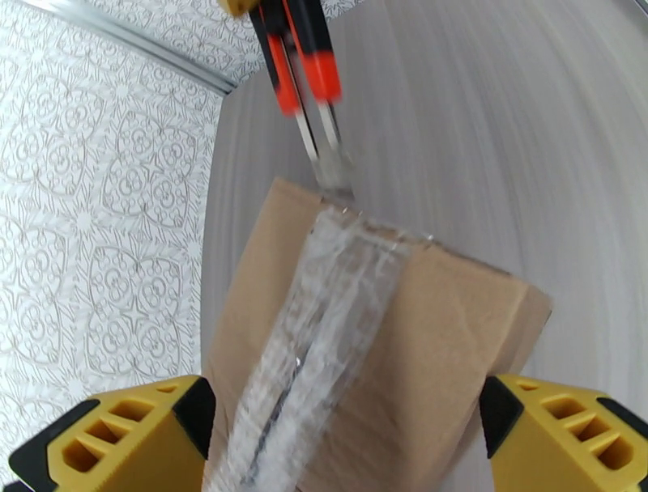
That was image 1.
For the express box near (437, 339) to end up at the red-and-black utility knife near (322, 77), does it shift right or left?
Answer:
left
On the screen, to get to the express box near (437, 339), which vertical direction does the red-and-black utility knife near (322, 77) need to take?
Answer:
down
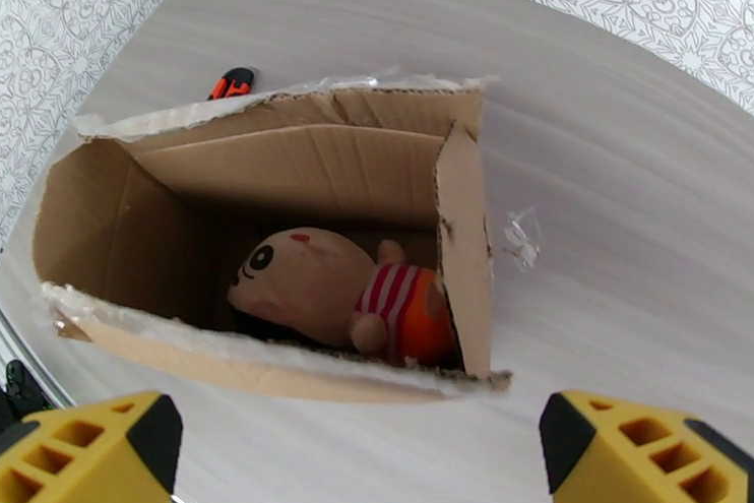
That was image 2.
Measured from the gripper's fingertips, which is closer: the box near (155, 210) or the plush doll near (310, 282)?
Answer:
plush doll
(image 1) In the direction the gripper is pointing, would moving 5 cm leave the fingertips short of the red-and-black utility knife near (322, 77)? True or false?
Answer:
true
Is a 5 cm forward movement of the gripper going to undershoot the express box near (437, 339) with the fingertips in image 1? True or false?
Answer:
false
